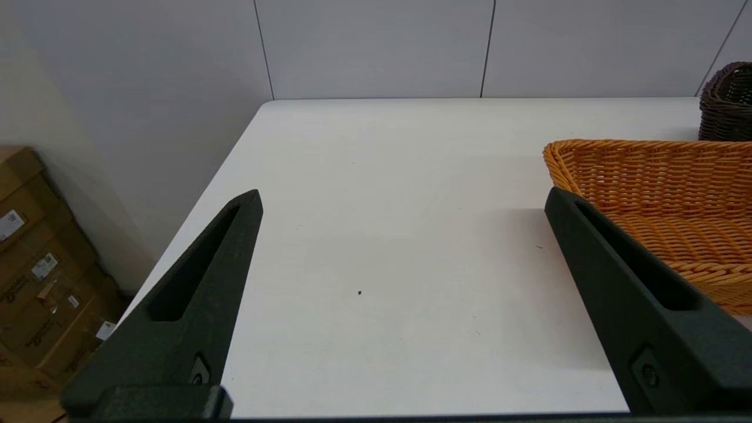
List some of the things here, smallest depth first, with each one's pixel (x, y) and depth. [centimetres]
1. orange wicker basket: [689, 204], 42.0 cm
2. brown cardboard box: [18, 164], 84.4 cm
3. brown cardboard box: [12, 259], 84.7 cm
4. brown cardboard box: [28, 204], 87.5 cm
5. brown cardboard box: [36, 329], 91.7 cm
6. brown cardboard box: [67, 256], 98.9 cm
7. brown cardboard box: [83, 336], 105.4 cm

